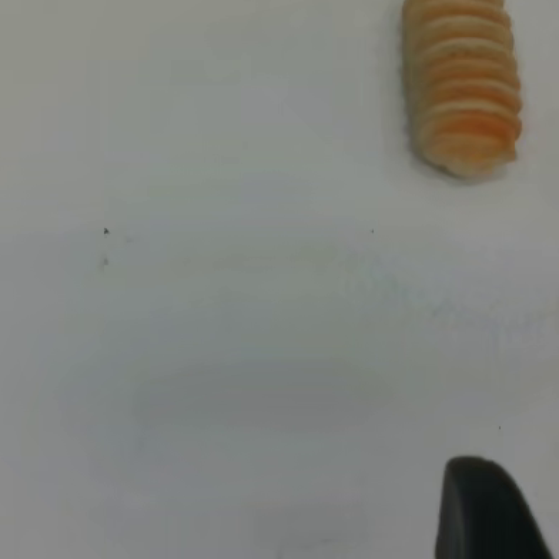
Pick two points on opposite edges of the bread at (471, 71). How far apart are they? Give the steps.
Physical size ≈ 6.7 cm
Edge pixels: (402, 81), (517, 66)
Size in the image = √((517 - 402)² + (81 - 66)²) = 116 px
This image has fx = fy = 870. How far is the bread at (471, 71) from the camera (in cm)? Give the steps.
Depth = focal length × physical size / size in the image = 870 × 6.7 / 116 = 50.2 cm
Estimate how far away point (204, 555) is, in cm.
42.6
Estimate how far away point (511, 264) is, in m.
0.494
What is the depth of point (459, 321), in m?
0.478
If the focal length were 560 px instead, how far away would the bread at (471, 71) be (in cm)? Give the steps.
Depth = focal length × physical size / size in the image = 560 × 6.7 / 116 = 32.3 cm
